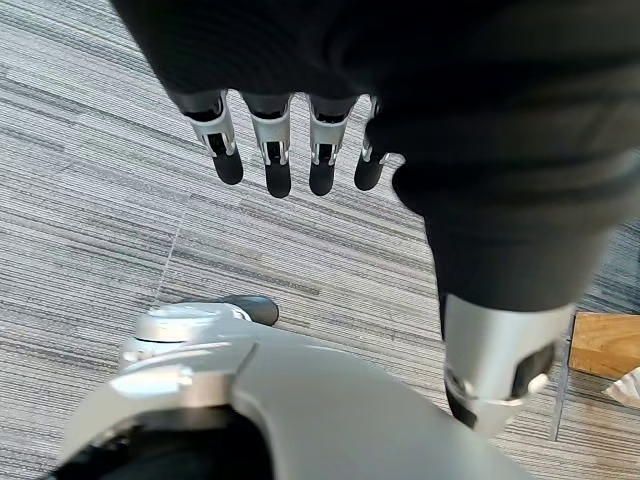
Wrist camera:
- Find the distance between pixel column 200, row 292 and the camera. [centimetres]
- approximately 53.9 centimetres
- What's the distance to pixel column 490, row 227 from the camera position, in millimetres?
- approximately 57 millimetres
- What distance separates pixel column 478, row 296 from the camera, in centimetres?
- approximately 6.8 centimetres
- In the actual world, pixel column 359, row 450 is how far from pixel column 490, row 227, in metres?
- approximately 0.053 metres
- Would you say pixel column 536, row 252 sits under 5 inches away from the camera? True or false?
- true
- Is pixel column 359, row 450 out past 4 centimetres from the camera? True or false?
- true
